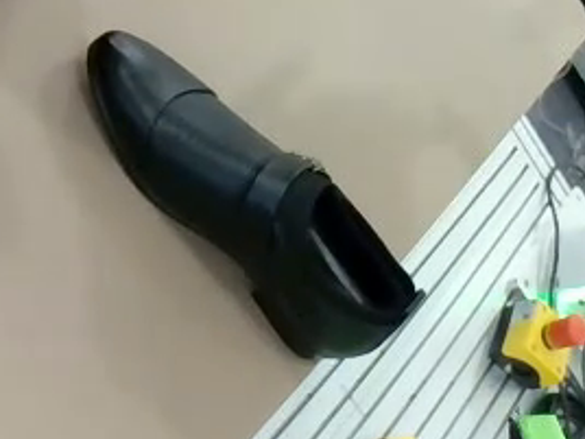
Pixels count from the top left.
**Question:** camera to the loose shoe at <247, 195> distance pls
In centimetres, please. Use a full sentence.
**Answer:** The loose shoe at <247, 195> has a depth from the camera of 48.1 cm.

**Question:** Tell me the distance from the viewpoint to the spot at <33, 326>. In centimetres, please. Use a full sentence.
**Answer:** The range from the camera to the spot at <33, 326> is 44.8 cm.

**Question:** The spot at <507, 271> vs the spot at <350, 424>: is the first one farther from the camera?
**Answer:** yes

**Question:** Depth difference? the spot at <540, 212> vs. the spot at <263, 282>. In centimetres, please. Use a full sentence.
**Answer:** The additional distance from the camera to the spot at <540, 212>, beyond the spot at <263, 282>, is 52.0 cm.

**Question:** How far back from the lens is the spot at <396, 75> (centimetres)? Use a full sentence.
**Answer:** In this image, the depth of the spot at <396, 75> is roughly 71.6 cm.

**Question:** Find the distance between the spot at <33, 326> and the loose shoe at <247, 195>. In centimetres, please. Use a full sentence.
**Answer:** The estimated distance from the loose shoe at <247, 195> to the spot at <33, 326> is 15.1 cm.

